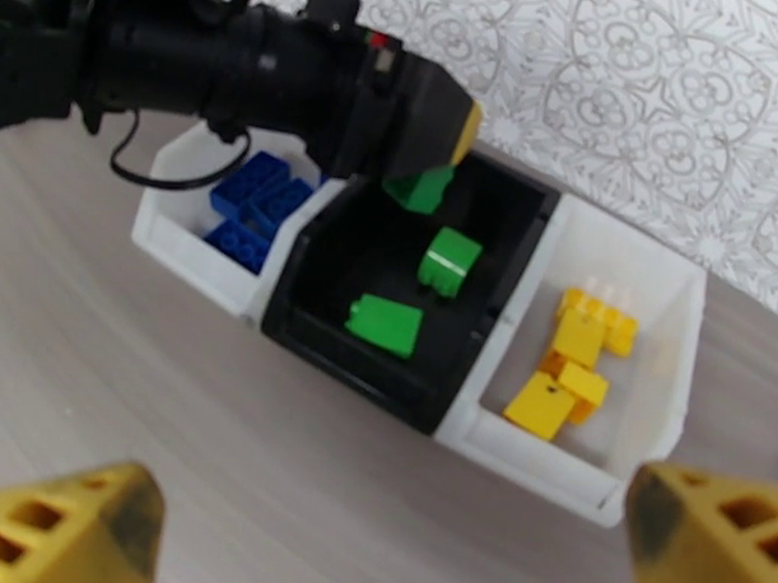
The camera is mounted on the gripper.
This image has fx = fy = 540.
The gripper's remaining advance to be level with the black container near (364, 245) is 11.0 in.
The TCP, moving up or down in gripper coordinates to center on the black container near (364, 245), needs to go 3.7 in down.
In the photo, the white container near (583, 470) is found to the right of the gripper.
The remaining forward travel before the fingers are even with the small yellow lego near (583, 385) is 6.8 in.
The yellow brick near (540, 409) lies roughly 8.8 in from the fingertips.
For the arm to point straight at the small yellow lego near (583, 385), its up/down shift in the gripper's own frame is 5.3 in down.
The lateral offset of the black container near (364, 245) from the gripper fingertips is 1.1 in to the left.
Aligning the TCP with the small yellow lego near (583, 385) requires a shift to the right.
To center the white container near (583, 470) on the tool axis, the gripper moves 3.9 in to the right and 5.7 in down.
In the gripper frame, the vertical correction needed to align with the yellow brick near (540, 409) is 5.4 in down.
